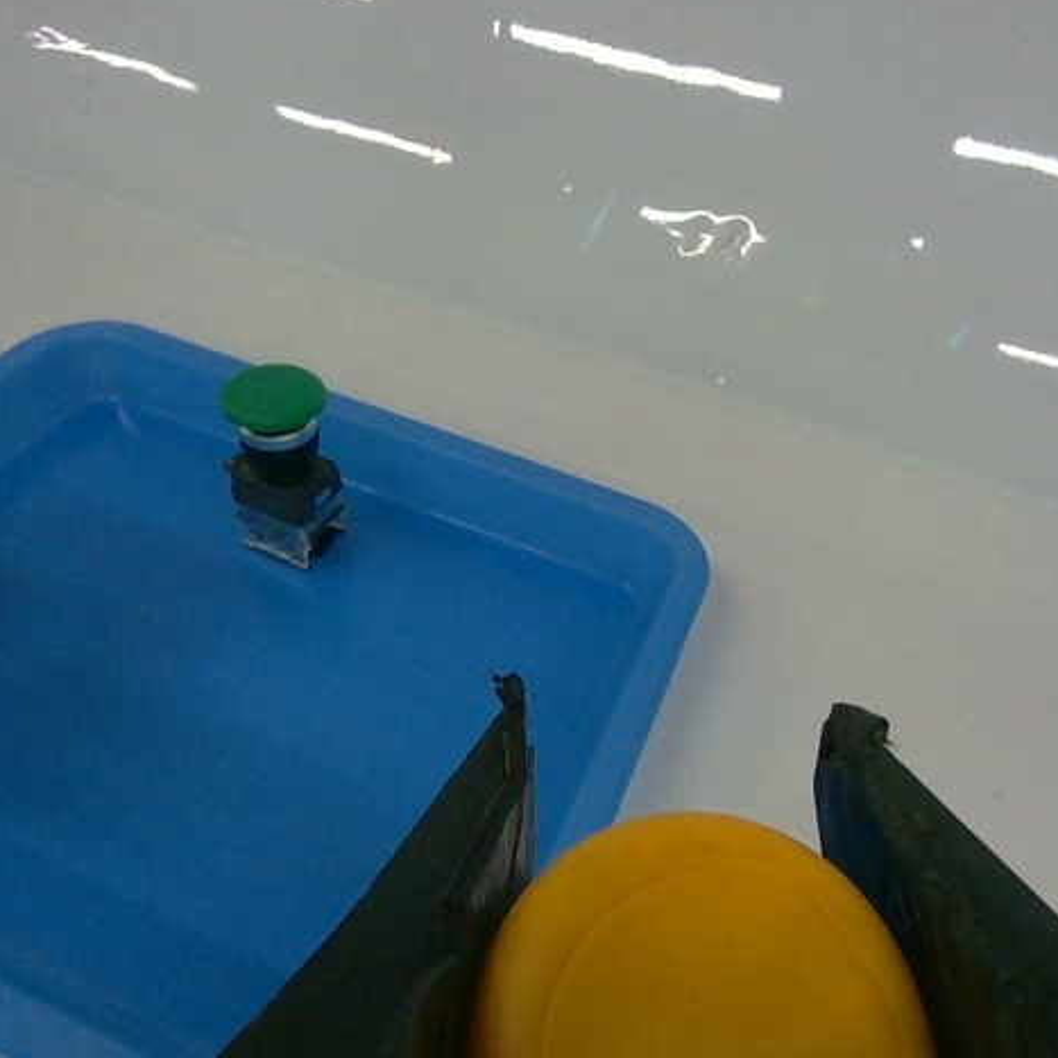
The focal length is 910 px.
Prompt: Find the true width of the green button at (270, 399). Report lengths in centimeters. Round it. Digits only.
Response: 4

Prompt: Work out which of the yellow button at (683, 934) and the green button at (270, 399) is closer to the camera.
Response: yellow button

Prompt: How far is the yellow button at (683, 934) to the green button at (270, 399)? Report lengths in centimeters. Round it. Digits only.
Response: 30

